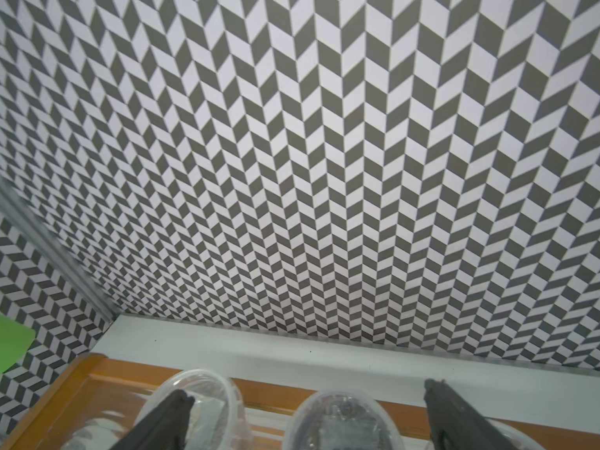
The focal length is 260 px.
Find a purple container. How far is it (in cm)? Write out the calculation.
Position in the image: (341, 431)
Endpoints: (285, 430), (398, 430)
Size in the image = 398 - 285 = 113 px
Physical size ≈ 6.4 cm
Depth = focal length * physical size / size in the image = 260 * 6.4 / 113 = 14.7 cm
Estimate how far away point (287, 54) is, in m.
0.281
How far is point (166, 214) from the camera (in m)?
0.472
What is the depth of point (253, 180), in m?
0.389
